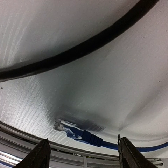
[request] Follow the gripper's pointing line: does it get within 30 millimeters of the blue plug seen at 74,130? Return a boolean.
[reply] True
